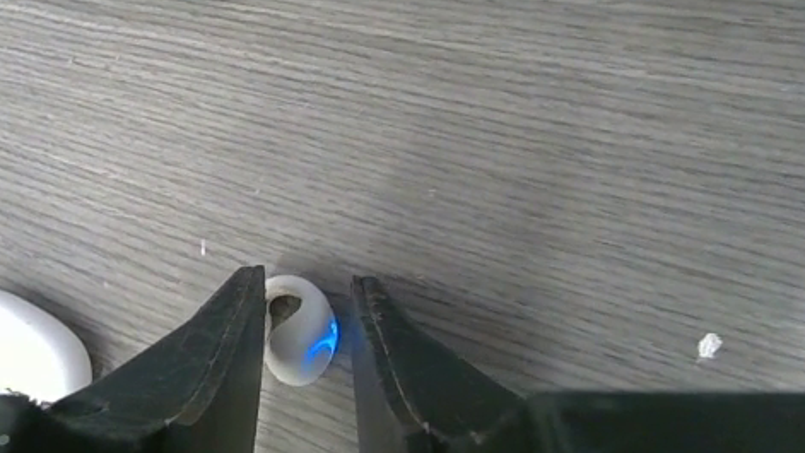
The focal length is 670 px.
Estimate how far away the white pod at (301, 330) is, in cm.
14.5
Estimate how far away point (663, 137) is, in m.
0.130
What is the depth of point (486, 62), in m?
0.144
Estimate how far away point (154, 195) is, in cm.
17.8
